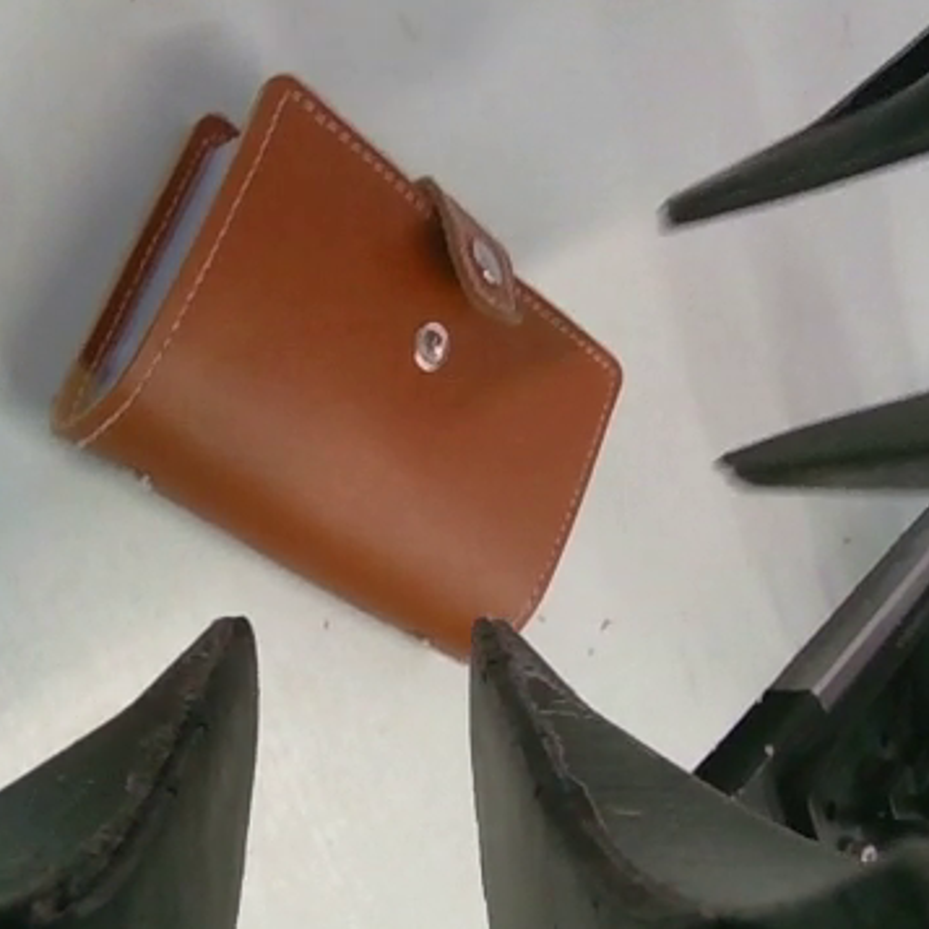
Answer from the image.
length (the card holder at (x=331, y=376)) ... 10.4 cm
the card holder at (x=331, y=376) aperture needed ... 7.3 cm
